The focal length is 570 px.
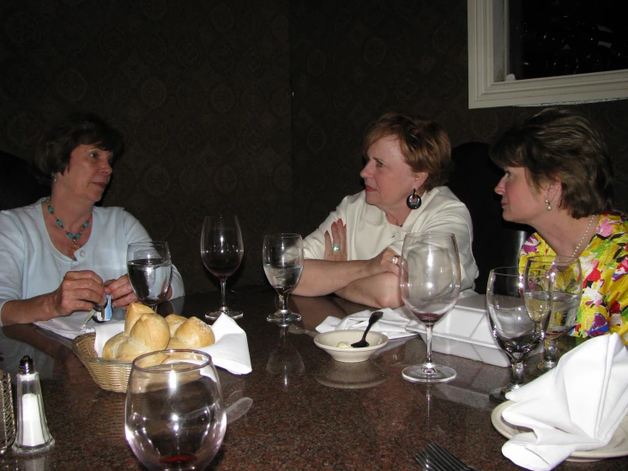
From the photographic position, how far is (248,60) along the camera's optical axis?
142 inches

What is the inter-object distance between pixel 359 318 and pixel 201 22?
2689 millimetres

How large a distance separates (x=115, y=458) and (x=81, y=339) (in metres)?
0.37

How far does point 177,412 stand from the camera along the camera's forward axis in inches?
19.9

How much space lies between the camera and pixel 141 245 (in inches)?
47.1

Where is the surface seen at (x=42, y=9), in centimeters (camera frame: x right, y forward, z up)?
(-131, 275, 109)

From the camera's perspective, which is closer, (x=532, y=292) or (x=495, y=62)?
(x=532, y=292)

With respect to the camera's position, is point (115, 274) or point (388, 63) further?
point (388, 63)

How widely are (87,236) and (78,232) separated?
0.11 ft

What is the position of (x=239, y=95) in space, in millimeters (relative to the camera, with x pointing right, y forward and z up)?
(-467, 3592, 880)

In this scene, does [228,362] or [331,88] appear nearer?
[228,362]

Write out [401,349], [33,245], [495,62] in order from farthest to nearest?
[495,62], [33,245], [401,349]

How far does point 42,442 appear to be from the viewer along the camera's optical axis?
74 centimetres

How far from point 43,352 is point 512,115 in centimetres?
233

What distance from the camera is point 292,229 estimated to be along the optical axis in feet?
12.9

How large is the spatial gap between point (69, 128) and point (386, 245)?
1331 mm

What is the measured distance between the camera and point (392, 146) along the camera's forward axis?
89.3 inches

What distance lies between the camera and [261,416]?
830mm

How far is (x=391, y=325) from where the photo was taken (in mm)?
1236

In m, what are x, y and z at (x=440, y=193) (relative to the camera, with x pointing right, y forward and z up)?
(0.51, 2.29, 0.17)

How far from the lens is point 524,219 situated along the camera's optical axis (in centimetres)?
196

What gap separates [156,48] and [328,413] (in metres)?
2.82

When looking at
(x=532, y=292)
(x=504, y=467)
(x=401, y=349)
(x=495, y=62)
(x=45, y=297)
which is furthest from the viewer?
(x=495, y=62)
